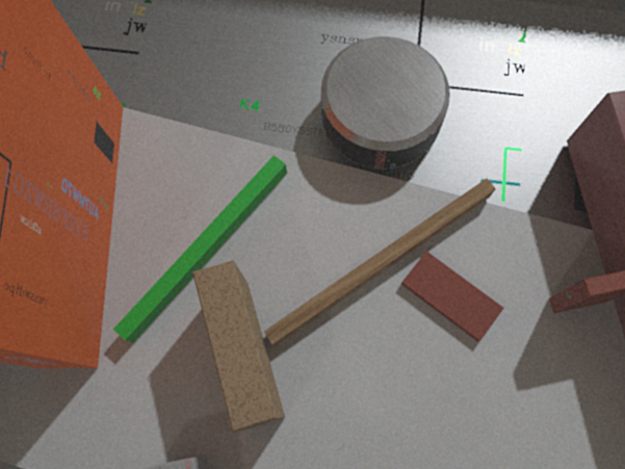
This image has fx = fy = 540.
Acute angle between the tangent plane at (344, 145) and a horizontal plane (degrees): 90°
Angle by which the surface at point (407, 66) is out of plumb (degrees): 90°
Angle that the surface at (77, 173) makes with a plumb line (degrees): 0°
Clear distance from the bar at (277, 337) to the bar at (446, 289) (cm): 0.6 cm
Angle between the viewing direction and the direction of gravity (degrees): 19°
